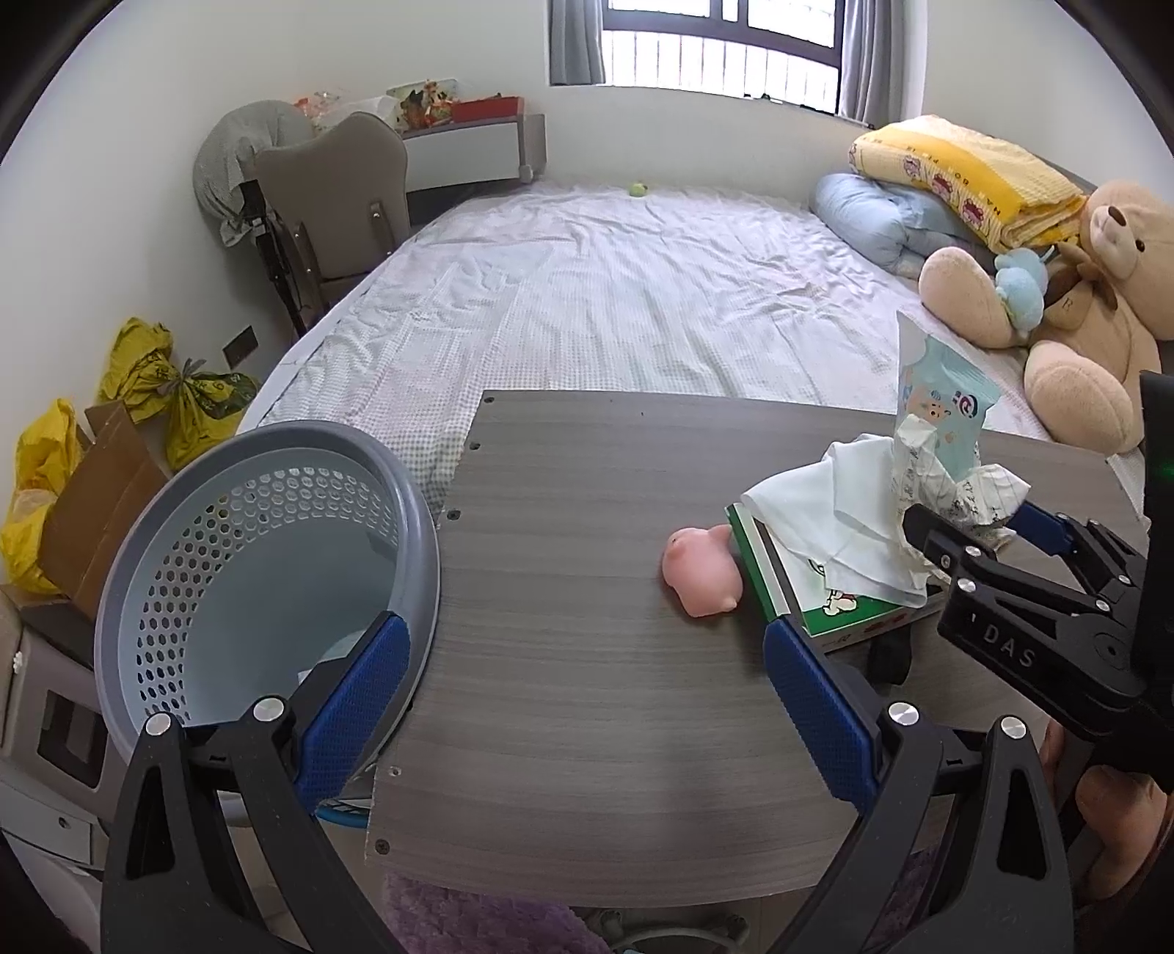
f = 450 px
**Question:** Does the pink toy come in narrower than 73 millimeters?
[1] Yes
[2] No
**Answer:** 1

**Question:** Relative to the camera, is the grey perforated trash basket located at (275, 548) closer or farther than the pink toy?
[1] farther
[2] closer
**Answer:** 1

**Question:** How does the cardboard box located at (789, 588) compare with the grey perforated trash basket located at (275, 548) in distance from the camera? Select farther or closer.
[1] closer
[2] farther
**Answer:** 1

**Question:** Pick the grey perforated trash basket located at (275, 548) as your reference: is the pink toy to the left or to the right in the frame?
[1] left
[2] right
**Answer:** 2

